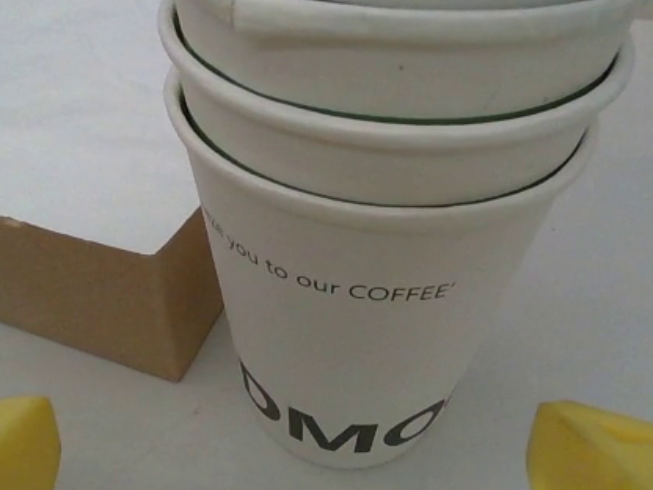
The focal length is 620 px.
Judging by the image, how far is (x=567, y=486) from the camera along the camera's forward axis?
87mm

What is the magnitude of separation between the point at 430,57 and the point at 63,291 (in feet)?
0.47

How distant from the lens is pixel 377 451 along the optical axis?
173mm

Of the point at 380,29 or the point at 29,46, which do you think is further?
the point at 29,46

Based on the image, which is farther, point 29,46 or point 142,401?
point 29,46

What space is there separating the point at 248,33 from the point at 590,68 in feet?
0.17

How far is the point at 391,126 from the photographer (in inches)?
3.46

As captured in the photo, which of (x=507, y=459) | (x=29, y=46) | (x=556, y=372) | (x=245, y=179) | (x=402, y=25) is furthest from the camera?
(x=29, y=46)

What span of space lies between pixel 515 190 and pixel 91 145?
0.17 m

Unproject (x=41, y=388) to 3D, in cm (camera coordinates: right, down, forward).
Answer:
(-9.1, 4.6, 19.3)

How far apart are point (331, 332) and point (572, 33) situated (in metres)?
0.07

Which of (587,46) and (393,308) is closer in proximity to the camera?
(587,46)

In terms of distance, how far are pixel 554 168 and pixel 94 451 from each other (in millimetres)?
149

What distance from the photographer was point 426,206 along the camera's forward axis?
0.10 metres

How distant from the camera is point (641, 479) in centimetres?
7.1

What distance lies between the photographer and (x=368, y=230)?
10.2 centimetres

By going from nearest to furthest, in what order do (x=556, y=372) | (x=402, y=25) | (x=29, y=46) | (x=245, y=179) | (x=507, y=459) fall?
(x=402, y=25) < (x=245, y=179) < (x=507, y=459) < (x=556, y=372) < (x=29, y=46)

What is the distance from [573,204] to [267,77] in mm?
219

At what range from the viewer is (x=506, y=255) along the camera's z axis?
11.9cm

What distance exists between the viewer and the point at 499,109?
0.09 meters

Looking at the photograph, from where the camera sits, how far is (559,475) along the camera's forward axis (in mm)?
89

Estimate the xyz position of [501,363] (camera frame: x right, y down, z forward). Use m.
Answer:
(0.058, 0.039, 0.212)

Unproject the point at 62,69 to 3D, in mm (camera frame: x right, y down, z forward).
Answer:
(-113, -75, 252)
